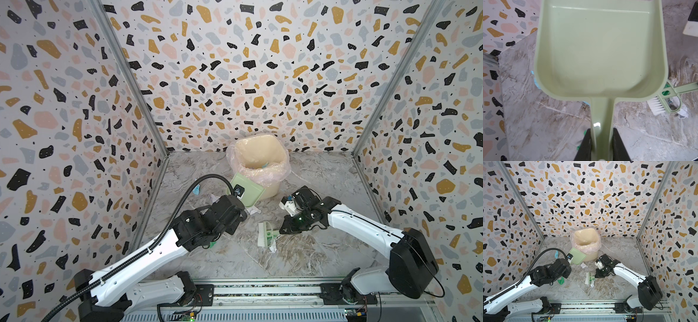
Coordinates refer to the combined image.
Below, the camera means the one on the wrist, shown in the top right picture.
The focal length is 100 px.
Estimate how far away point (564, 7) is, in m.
0.117
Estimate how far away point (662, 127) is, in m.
0.283
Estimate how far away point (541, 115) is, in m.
0.380
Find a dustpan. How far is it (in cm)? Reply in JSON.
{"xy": [599, 45], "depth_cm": 11.4}
